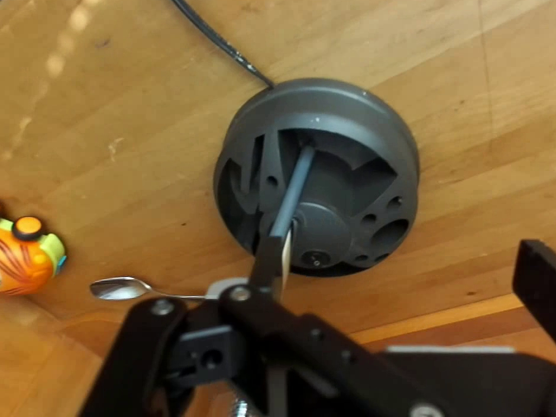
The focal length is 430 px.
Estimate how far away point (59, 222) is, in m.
0.476
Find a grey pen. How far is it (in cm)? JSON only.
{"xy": [296, 189], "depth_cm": 29.0}
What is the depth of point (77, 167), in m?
0.421
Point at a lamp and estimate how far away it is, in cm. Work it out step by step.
Location: (327, 228)
Edge pixels: (222, 146), (416, 209)
Apparent size = √((416 - 222)² + (209 - 146)²) = 204 px
True size ≈ 15.2 cm
Distance from the camera = focal length · true size / apparent size = 430 · 15.2 / 204 = 32.0 cm
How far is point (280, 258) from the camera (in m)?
0.140
